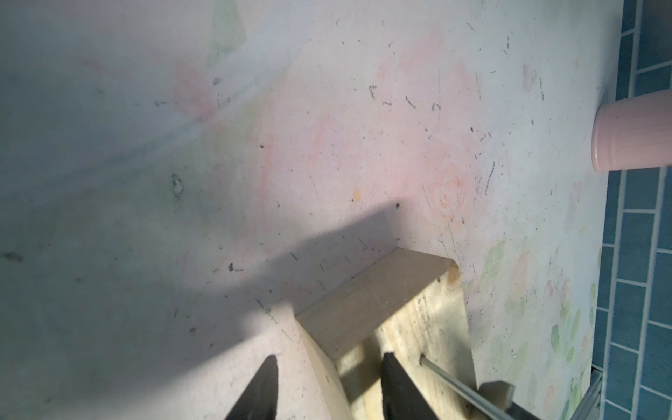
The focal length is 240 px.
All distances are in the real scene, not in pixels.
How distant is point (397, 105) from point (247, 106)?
8.6 centimetres

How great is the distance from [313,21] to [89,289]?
132 millimetres

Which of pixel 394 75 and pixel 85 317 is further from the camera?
pixel 394 75

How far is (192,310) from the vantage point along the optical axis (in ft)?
0.306

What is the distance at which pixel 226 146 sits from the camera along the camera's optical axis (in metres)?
0.094

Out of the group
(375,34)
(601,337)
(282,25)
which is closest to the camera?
(282,25)

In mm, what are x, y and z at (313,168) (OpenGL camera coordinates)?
(-8, 25, -114)

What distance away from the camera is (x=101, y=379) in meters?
0.081

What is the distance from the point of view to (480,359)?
22.0cm

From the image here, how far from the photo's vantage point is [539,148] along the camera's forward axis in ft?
0.806

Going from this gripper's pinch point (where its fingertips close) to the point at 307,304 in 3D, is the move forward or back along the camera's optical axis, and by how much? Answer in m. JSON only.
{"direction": "forward", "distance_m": 0.024}

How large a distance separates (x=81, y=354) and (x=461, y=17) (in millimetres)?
258

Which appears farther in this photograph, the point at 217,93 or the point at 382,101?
the point at 382,101

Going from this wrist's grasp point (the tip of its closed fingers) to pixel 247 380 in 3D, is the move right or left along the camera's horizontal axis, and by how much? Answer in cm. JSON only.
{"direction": "left", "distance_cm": 3.6}

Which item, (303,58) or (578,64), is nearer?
(303,58)

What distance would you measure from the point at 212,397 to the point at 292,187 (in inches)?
3.57

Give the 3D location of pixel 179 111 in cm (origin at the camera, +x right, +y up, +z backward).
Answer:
(-5.4, 3.9, -8.5)

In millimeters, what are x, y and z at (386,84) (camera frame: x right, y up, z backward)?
(33, 74, -132)

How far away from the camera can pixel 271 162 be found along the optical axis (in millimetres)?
104

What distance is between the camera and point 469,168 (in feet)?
0.599

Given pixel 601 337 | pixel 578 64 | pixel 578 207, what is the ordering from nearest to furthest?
pixel 578 64, pixel 578 207, pixel 601 337

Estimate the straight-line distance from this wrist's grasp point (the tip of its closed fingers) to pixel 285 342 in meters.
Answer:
0.028

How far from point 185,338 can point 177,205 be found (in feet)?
0.159

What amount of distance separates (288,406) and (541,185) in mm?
315

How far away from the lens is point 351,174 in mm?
125

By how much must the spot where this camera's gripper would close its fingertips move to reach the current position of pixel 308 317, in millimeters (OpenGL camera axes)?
(-9, 9, -17)

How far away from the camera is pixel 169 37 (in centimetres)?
8.2
